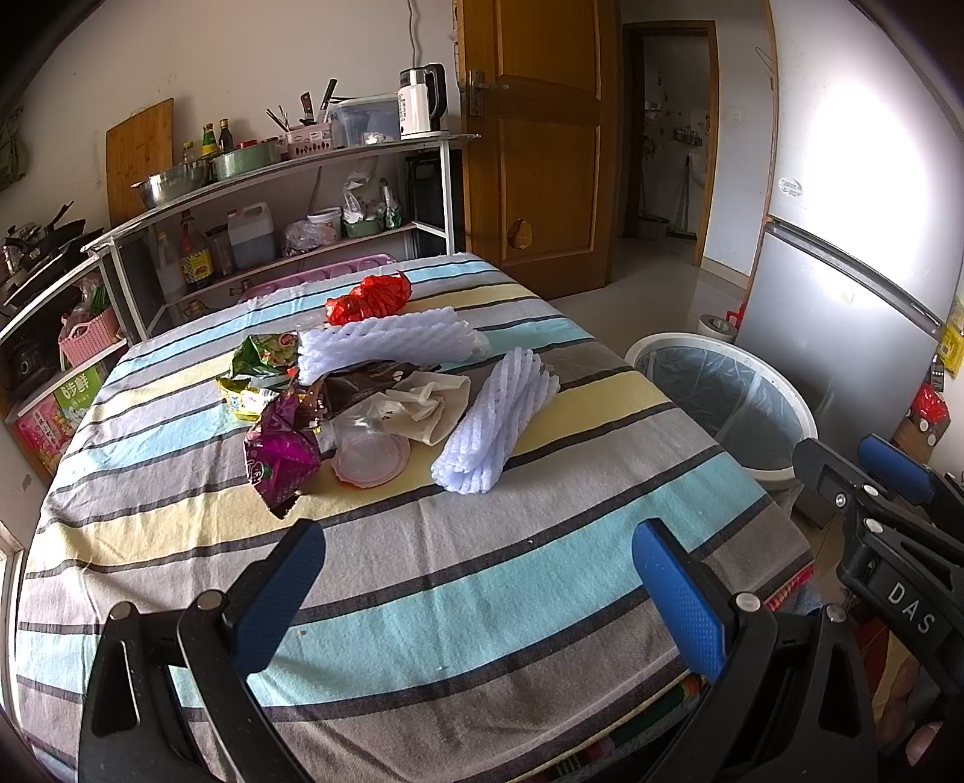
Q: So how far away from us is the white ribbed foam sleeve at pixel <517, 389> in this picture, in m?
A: Somewhere near 0.22 meters.
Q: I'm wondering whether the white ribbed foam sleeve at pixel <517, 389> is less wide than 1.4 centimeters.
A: no
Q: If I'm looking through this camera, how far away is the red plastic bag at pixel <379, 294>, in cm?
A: Its depth is about 32 centimeters.
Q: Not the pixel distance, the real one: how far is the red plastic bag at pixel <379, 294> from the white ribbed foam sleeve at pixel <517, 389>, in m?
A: Around 0.17 meters, point to point.
